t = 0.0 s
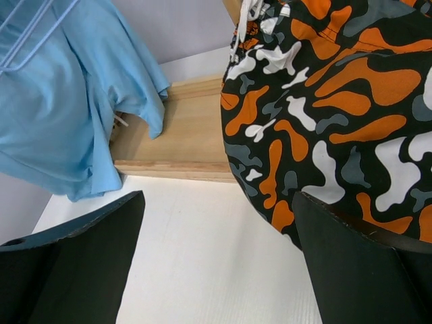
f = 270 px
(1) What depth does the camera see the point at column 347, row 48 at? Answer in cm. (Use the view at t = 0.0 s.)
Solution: Roughly 23.3 cm
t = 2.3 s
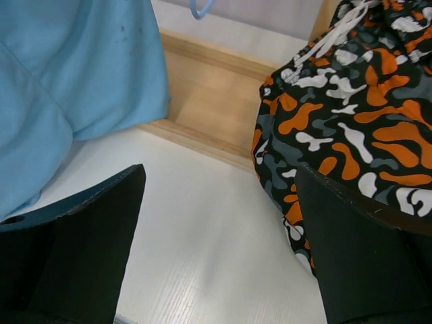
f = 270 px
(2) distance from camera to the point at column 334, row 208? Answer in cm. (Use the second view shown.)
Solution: Roughly 9.7 cm
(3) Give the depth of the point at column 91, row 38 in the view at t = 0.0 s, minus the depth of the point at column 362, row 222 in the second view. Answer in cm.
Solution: 41.5 cm
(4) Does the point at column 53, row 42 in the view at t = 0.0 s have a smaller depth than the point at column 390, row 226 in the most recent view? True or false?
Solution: False
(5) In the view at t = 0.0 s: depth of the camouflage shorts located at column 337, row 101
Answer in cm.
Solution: Roughly 19.2 cm
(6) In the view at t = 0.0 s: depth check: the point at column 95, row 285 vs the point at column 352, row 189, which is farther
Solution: The point at column 352, row 189
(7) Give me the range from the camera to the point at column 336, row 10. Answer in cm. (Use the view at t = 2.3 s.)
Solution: Roughly 28.6 cm
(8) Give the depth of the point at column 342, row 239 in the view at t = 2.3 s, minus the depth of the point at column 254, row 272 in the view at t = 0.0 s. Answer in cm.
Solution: -30.5 cm
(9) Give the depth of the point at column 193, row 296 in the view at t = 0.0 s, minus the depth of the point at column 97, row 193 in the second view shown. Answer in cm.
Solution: 31.7 cm
